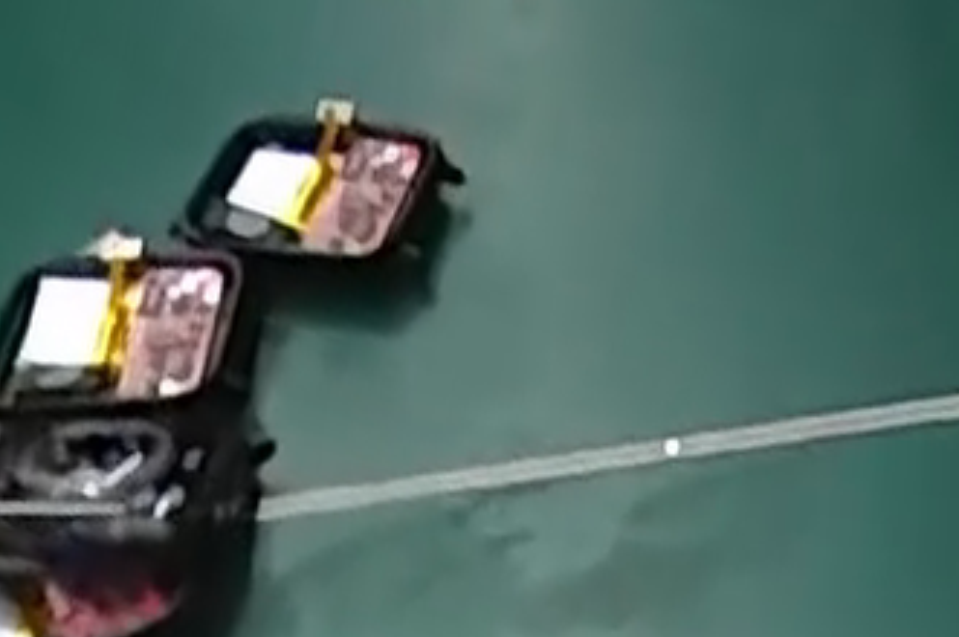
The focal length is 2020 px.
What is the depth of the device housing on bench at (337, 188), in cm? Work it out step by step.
Edge pixels: (208, 169), (465, 181)
True size ≈ 4.7 cm
Apparent size = √((465 − 208)² + (181 − 169)²) = 257 px
Distance from the camera = focal length × true size / apparent size = 2020 × 4.7 / 257 = 36.9 cm
